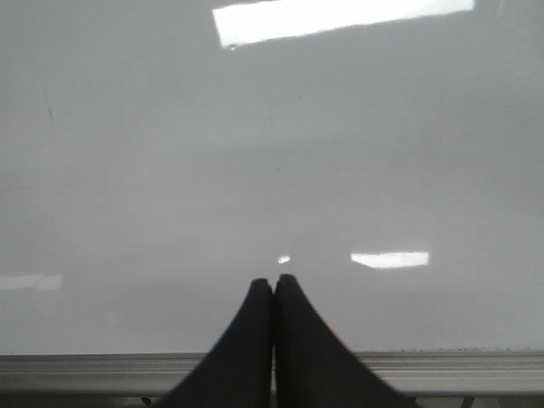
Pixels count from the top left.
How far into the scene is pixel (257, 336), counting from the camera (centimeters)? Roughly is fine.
Somewhere near 8 cm.

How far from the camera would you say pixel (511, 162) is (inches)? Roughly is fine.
Estimated at 8 in.

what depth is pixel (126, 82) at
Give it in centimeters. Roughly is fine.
Its depth is about 23 cm.

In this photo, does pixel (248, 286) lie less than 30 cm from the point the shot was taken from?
Yep

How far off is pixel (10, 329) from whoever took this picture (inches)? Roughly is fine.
It's 9 in away.

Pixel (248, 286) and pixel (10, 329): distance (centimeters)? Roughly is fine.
Straight line: 13 cm.

